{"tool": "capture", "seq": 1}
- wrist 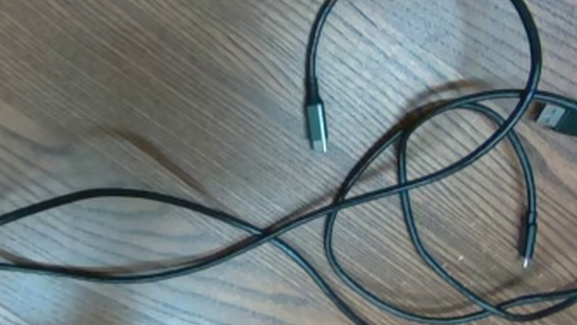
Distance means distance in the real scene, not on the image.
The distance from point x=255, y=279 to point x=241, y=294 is 0.014 m.
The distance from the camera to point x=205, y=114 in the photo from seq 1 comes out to 0.334 m.
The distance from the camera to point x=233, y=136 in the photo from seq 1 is 0.338 m.
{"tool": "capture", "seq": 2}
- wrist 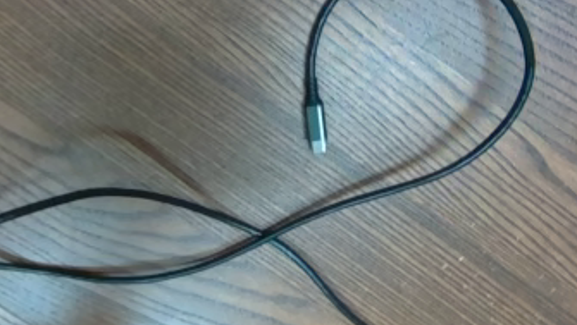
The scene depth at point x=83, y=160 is 0.334 m.
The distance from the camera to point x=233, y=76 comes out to 0.332 m.
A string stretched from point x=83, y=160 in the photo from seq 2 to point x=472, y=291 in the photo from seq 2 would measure 0.263 m.
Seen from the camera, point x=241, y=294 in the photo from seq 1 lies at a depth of 0.360 m.
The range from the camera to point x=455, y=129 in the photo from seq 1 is 0.350 m.
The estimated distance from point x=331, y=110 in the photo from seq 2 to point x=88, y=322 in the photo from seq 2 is 0.211 m.
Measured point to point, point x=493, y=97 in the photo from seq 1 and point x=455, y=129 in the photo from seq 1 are 0.027 m apart.
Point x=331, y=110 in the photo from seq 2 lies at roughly 0.342 m from the camera.
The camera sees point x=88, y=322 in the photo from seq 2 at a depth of 0.357 m.
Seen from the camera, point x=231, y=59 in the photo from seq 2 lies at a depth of 0.330 m.
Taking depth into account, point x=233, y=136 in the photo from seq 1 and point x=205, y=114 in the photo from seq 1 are 0.021 m apart.
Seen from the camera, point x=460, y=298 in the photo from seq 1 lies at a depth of 0.374 m.
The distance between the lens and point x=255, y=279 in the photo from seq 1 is 0.358 m.
